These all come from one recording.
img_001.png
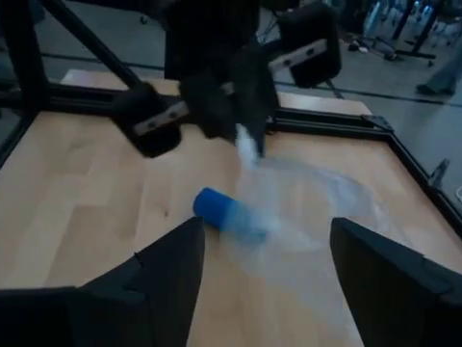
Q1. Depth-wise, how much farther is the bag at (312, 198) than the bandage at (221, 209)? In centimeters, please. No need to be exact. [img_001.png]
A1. 10

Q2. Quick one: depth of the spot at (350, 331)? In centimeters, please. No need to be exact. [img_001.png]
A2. 36

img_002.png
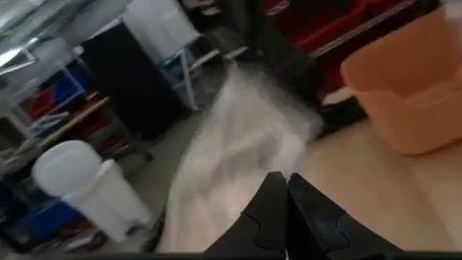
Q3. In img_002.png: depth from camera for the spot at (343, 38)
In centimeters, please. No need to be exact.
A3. 172

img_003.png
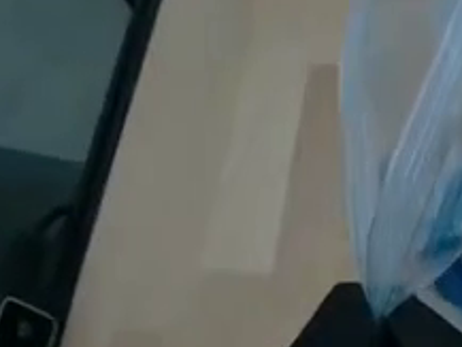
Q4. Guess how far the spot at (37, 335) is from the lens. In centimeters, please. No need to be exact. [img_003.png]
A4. 37

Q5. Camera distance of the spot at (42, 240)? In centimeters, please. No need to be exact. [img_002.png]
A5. 352

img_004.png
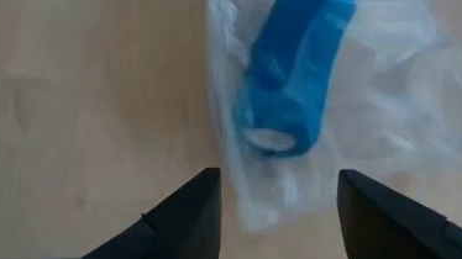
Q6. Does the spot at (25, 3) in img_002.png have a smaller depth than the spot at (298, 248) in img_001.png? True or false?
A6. False

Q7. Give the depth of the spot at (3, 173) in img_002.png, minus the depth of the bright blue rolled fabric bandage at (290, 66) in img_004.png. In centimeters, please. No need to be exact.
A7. 298

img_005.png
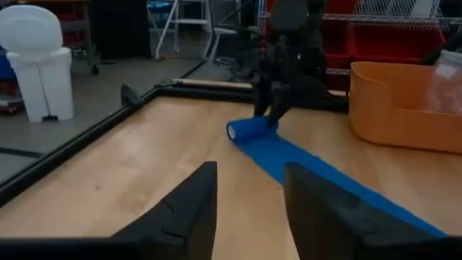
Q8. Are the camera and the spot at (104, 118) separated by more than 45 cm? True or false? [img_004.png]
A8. False

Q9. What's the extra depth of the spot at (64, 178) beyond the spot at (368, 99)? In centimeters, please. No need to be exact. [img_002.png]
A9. 197

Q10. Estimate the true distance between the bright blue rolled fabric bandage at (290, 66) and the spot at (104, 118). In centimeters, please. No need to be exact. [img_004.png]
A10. 9

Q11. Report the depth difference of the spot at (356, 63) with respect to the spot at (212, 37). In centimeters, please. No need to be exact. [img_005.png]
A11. -248

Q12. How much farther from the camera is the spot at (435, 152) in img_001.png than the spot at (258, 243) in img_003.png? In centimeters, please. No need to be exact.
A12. 202

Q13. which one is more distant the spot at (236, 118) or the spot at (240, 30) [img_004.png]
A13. spot at (240, 30)

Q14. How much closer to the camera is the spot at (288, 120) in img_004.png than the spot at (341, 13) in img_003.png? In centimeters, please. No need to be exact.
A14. 26

